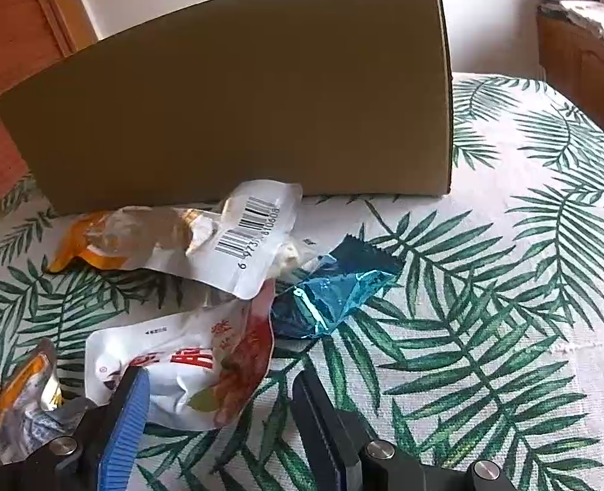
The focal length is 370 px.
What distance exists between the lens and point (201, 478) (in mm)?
103

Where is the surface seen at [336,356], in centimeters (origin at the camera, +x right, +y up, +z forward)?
(1.4, -4.1, 13.7)

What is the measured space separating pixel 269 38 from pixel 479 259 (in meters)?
0.141

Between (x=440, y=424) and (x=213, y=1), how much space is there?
19.7 centimetres

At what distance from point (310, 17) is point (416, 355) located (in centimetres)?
14.9

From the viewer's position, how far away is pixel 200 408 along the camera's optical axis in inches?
4.46

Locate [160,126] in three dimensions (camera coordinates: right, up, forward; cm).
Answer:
(-8.0, 7.1, 20.0)

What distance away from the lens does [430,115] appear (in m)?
0.172

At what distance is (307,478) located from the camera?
101 millimetres

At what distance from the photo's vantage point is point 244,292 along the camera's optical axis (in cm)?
14.8

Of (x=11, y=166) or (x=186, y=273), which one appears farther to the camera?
(x=11, y=166)

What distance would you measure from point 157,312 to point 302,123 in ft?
0.397

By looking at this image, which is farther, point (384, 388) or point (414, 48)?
point (414, 48)

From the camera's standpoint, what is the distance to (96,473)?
0.191 ft

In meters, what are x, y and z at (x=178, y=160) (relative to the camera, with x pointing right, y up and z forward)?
(-0.074, 0.053, 0.216)

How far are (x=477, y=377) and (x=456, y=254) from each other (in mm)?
65

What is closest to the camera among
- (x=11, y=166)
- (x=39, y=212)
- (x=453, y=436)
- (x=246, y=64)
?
(x=453, y=436)

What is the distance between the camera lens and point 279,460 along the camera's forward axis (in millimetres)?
107

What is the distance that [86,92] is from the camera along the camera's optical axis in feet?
0.608

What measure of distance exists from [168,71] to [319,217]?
0.376ft

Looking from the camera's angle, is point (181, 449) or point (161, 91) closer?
point (181, 449)

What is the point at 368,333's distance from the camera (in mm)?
143

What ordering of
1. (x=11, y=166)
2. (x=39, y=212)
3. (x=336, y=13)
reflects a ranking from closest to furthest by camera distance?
(x=336, y=13)
(x=39, y=212)
(x=11, y=166)
